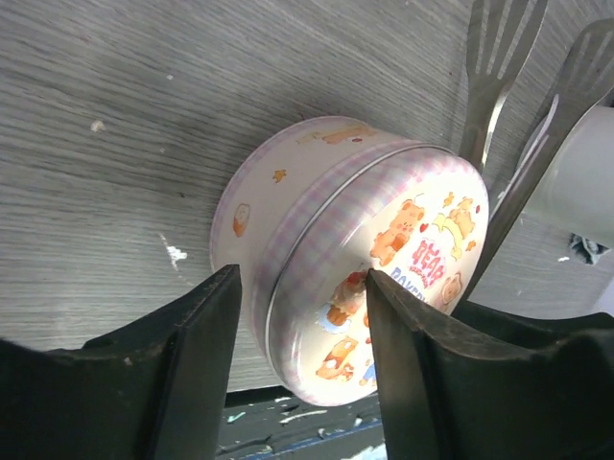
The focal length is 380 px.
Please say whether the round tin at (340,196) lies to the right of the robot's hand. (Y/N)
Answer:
Y.
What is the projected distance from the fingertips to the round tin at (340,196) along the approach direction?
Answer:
16mm.
